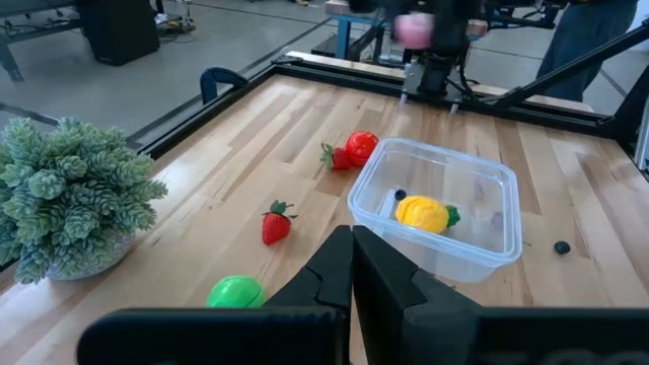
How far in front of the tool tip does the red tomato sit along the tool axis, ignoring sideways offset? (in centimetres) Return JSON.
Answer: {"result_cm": 38.2}
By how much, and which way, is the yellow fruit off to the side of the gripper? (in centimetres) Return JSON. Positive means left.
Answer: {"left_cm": -9.7}
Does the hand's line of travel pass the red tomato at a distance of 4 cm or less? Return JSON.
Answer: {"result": false}
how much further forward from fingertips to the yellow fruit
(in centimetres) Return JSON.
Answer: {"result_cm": 24.4}
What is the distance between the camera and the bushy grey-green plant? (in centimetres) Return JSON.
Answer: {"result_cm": 25.7}
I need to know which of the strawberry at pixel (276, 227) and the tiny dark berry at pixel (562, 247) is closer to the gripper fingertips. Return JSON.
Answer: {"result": "strawberry"}
